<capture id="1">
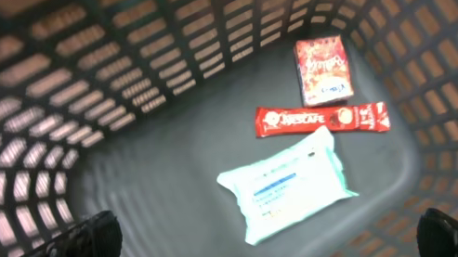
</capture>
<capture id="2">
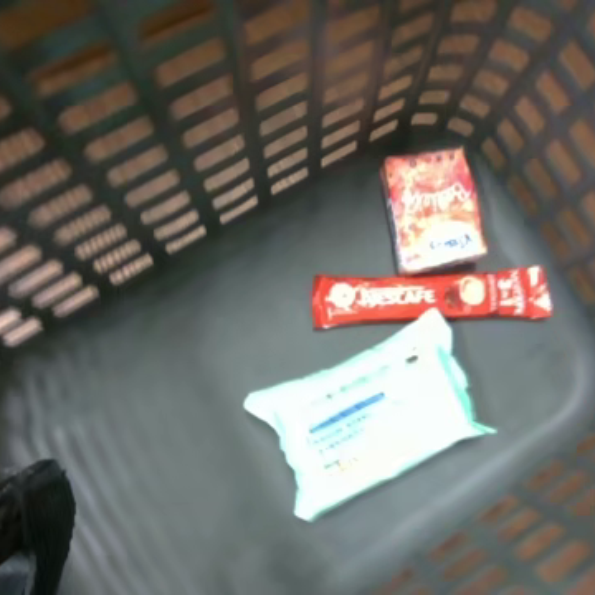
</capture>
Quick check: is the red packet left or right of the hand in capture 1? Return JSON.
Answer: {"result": "right"}
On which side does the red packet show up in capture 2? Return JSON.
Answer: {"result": "right"}
